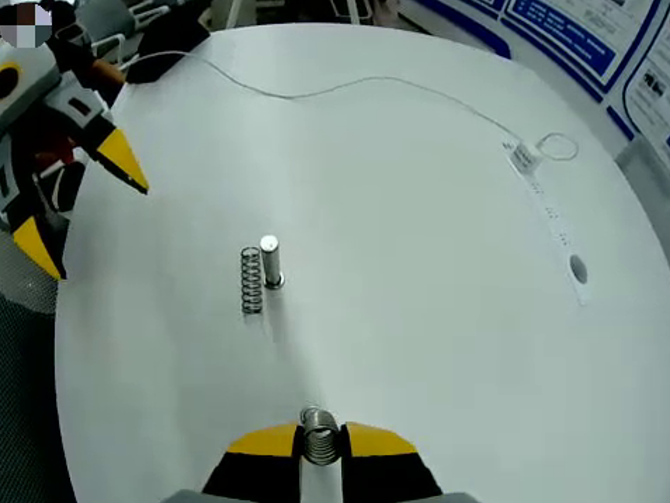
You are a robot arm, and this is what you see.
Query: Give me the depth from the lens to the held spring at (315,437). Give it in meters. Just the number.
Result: 0.101
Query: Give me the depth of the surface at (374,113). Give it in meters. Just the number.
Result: 0.359
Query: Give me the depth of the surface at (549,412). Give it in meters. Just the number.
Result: 0.200
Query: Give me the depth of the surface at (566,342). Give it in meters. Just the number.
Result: 0.239
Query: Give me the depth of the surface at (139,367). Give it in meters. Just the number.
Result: 0.179
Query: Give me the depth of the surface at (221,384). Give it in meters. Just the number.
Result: 0.185
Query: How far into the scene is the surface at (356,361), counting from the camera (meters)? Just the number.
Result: 0.206
